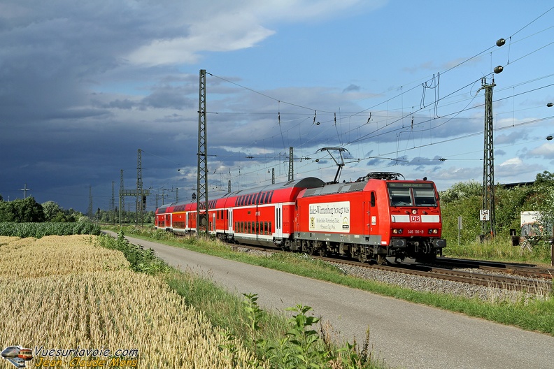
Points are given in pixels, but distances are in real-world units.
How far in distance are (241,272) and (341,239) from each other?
886 cm

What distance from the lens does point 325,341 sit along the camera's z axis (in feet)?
21.1

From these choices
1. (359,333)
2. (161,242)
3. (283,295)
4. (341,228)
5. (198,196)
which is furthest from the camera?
(161,242)

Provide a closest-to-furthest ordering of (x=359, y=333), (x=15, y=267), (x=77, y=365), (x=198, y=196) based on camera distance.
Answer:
1. (x=77, y=365)
2. (x=359, y=333)
3. (x=15, y=267)
4. (x=198, y=196)

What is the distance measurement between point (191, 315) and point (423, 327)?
4788 mm

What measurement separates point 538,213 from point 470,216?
38.5 ft

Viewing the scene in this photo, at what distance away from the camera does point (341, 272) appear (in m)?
21.2

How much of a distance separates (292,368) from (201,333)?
216 centimetres

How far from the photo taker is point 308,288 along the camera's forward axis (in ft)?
52.7

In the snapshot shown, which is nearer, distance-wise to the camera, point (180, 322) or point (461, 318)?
point (180, 322)

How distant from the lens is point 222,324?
9414 millimetres

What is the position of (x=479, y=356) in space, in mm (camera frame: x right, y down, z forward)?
(3239, 2747, 8664)

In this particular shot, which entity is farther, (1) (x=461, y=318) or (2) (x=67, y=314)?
(1) (x=461, y=318)

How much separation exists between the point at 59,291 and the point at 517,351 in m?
9.08

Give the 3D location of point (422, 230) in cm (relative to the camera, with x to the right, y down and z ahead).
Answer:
(654, 207, 2442)

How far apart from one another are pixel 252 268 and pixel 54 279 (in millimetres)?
9748

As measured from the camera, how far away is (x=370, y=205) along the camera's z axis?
81.5 ft

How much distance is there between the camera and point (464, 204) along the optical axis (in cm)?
4425

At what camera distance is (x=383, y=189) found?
2409 cm

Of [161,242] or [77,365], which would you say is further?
[161,242]

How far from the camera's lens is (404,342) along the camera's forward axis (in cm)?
931

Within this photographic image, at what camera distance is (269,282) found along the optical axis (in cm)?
1720

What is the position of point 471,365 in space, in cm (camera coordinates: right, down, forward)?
(291, 271, 808)
